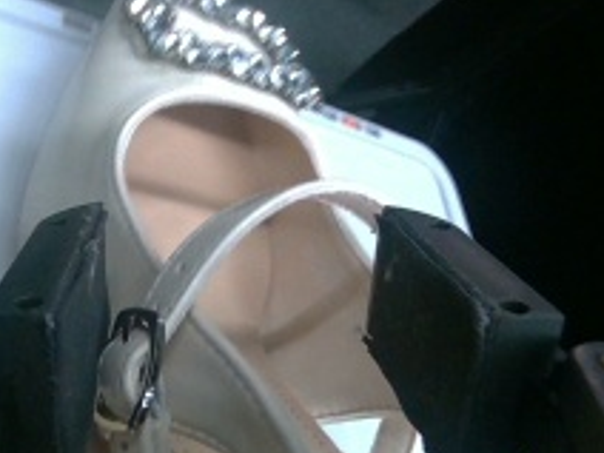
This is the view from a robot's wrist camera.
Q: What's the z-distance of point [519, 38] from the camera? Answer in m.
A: Maybe 1.232 metres.
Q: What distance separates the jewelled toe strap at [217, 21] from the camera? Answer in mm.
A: 168 millimetres or so.
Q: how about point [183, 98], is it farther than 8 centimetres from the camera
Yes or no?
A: yes
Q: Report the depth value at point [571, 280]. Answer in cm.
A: Estimated at 111.2 centimetres.
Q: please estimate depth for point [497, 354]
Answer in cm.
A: It's 8.0 centimetres away.
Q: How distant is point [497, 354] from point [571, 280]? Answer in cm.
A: They're about 111.3 centimetres apart.
